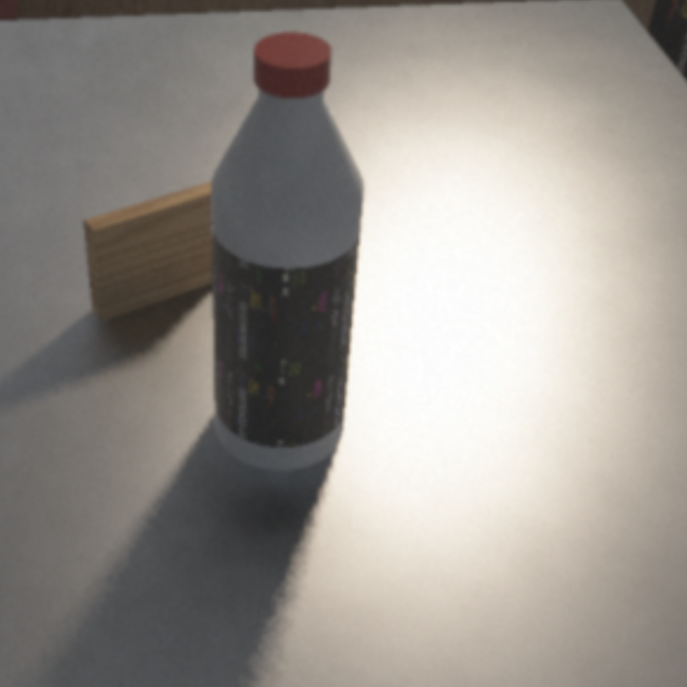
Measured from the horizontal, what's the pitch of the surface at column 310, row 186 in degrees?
64°
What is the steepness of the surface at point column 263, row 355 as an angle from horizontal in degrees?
90°
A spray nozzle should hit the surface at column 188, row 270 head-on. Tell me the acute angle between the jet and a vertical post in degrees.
90°
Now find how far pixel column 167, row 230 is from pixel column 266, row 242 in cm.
16 cm
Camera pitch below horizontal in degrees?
41°
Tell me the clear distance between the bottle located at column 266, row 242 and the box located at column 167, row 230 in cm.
8 cm
